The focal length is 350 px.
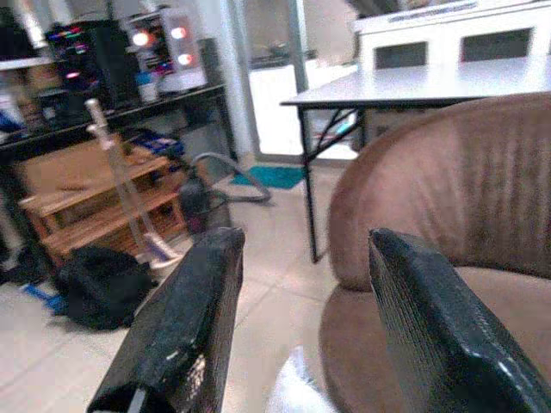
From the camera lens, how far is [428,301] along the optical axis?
67 millimetres

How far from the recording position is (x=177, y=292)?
67 mm

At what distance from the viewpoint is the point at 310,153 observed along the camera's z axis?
1301 millimetres

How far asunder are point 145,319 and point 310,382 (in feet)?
2.180

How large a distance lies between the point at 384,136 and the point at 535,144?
301 mm

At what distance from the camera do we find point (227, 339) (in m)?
0.079

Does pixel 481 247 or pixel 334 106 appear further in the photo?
pixel 334 106

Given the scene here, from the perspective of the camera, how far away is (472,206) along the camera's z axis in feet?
2.493

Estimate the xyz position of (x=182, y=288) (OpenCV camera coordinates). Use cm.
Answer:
(-1.9, 1.6, 6.8)

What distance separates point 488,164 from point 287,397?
628 mm

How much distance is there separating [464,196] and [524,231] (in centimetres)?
13.3

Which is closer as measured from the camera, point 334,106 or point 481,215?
point 481,215

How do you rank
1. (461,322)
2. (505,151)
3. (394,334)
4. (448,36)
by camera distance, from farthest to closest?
(448,36)
(505,151)
(394,334)
(461,322)

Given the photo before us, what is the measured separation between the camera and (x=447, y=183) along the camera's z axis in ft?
2.503

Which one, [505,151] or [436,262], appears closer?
[436,262]

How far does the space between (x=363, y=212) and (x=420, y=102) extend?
428 millimetres

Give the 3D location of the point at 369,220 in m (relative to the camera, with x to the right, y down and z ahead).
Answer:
(0.186, 0.027, 0.717)

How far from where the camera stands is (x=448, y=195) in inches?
30.06

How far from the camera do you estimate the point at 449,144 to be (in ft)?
2.528

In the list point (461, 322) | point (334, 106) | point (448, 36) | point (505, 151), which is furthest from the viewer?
point (448, 36)

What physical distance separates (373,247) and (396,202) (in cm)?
67.2

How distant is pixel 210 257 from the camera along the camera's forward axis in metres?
0.075

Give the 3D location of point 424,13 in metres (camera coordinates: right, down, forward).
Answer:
(0.581, -0.777, 1.379)
